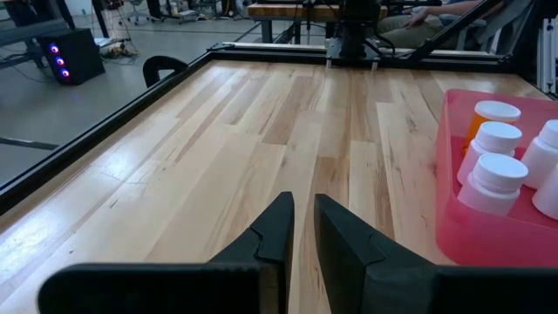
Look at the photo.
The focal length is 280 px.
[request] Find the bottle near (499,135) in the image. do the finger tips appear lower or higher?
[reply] lower
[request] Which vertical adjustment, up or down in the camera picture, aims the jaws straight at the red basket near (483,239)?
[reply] down
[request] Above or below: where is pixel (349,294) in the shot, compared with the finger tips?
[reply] below
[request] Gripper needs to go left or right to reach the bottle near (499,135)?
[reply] right
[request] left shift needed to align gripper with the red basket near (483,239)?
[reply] nope
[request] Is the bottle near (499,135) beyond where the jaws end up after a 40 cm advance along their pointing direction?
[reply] nope
